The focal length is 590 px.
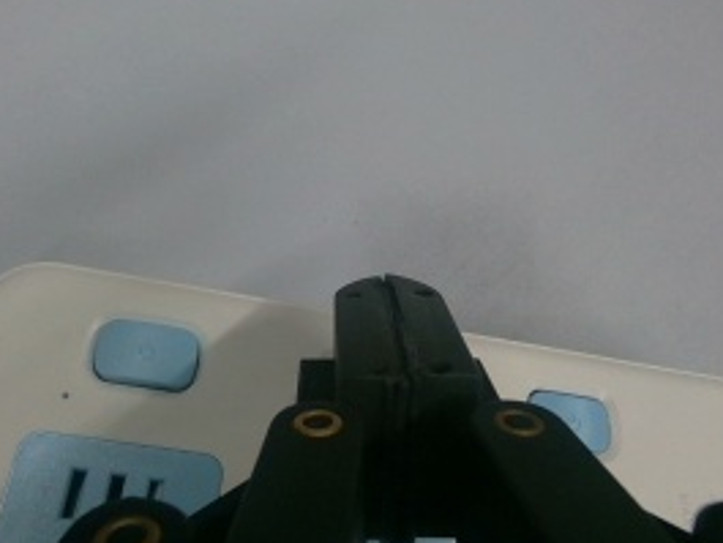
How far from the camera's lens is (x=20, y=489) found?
3.61 inches

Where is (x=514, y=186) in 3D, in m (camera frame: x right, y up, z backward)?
(0.046, 0.026, -0.183)

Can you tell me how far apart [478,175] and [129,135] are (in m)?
0.101

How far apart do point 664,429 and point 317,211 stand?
98mm

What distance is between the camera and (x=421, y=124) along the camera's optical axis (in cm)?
18.4

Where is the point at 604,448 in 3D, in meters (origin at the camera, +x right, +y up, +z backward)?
(0.049, -0.036, -0.122)

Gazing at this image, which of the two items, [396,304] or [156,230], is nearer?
[396,304]

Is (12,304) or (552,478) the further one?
(12,304)

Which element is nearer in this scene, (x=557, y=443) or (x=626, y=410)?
(x=557, y=443)

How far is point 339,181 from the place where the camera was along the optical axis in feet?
0.552

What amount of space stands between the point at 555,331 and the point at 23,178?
0.478ft

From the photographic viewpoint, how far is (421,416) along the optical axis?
7.9cm

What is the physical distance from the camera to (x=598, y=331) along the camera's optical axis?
0.169 meters

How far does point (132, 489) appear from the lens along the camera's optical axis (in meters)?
0.096

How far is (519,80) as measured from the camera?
202mm

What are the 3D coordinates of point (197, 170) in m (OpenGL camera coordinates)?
(-0.044, 0.027, -0.158)

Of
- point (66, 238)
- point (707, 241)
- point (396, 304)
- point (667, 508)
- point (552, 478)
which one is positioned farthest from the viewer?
point (707, 241)

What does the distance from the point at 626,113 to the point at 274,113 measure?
0.121 m

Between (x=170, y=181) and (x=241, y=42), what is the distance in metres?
0.053

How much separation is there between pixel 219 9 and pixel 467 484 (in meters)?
0.162

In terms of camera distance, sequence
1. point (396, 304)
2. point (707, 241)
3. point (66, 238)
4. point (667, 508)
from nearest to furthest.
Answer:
point (396, 304) < point (667, 508) < point (66, 238) < point (707, 241)

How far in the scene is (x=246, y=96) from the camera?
0.172m

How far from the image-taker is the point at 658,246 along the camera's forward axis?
0.188 m
